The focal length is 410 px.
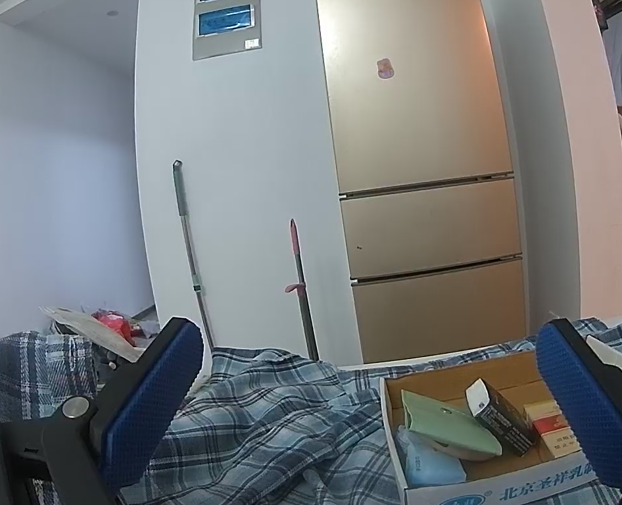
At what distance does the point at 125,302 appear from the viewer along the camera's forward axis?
3345 millimetres

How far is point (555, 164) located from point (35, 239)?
3089mm

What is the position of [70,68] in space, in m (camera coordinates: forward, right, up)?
(2.647, -2.048, 1.406)

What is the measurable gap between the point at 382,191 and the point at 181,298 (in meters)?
1.102

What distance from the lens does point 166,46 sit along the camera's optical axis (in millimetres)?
1629

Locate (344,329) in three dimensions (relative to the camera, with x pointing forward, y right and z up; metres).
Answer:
(1.709, 0.139, -0.329)

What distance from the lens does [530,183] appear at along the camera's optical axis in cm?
146.4

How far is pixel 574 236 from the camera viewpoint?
3.827ft

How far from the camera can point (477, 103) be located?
104.9 centimetres

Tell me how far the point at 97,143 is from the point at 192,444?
3.447 m

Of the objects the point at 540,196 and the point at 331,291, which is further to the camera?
the point at 331,291

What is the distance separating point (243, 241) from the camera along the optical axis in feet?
5.605

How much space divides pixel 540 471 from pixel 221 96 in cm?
173.3

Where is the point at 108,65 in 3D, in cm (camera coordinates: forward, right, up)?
(310.0, -193.8, 162.2)

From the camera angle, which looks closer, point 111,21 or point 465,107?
point 465,107

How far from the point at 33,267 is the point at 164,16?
6.268ft

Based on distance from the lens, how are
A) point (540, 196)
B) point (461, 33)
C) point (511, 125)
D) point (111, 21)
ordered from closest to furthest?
point (461, 33) < point (540, 196) < point (511, 125) < point (111, 21)

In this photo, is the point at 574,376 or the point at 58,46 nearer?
the point at 574,376

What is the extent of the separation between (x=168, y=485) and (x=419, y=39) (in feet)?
3.925

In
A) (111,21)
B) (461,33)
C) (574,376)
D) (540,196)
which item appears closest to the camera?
(574,376)

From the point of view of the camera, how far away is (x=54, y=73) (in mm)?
2471

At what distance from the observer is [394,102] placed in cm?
107.5

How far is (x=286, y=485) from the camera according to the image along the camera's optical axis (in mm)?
276
